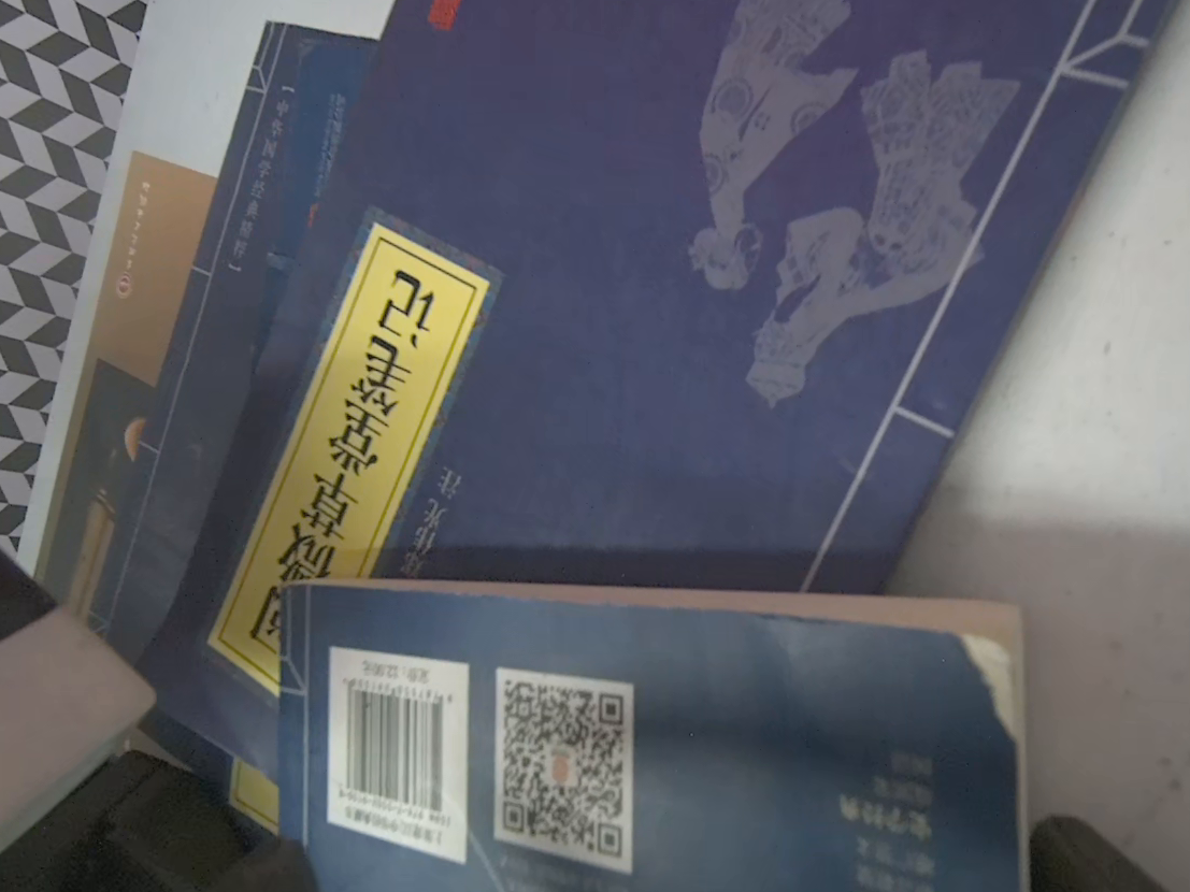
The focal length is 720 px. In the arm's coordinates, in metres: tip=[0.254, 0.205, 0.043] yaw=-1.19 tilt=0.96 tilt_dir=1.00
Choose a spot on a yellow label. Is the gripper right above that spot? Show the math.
Yellow label: at (409, 316)
Where the gripper would land: (754, 825)
Offset right in the picture ≈ -0.047 m
Offset up in the picture ≈ 0.087 m
Picture right, in the arm's axes = (cos(yaw), sin(yaw)) = (cos(-1.19), sin(-1.19)) = (0.372, -0.928)
Picture up, in the arm's axes = (-sin(yaw), cos(yaw)) = (0.928, 0.372)
Move = offset right * picture right + offset up * picture up = -0.047 * (0.372, -0.928) + 0.087 * (0.928, 0.372) = (0.063, 0.076) m
Target = tip + move = (0.254, 0.205) + (0.063, 0.076) = (0.317, 0.281) m
Length of the move = sqrt(0.063^2 + 0.076^2) = 0.099 m
Lined up (within 0.02 m)? 0.099 >= 0.02, so no
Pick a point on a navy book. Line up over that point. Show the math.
Navy book: at (651, 818)
Where the gripper would land: (754, 825)
Offset right in the picture ≈ 0.011 m (as if seen from straight overhead; perspective puts the point's pixel left of the landing spot)
Offset up in the picture ≈ 0.008 m
Picture right, in the arm's axes = (cos(yaw), sin(yaw)) = (cos(-1.19), sin(-1.19)) = (0.372, -0.928)
Picture up, in the arm's axes = (-sin(yaw), cos(yaw)) = (0.928, 0.372)
Move = offset right * picture right + offset up * picture up = 0.011 * (0.372, -0.928) + 0.008 * (0.928, 0.372) = (0.012, -0.007) m
Target = tip + move = (0.254, 0.205) + (0.012, -0.007) = (0.266, 0.198) m
Length of the move = sqrt(0.012^2 + (-0.007)^2) = 0.014 m
Lined up before moving (within 0.02 m)? 0.014 < 0.02, so yes
